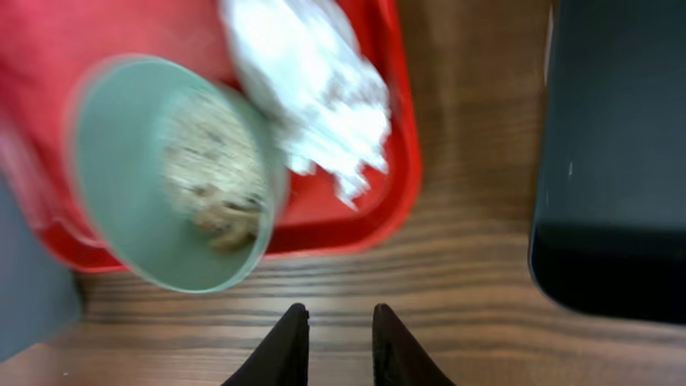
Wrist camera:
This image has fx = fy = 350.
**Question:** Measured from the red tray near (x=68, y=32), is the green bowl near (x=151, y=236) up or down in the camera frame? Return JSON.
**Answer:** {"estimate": "down"}

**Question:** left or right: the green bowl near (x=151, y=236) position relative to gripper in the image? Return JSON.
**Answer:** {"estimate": "left"}

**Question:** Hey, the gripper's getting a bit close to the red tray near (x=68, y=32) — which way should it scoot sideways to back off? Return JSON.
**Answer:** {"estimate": "right"}

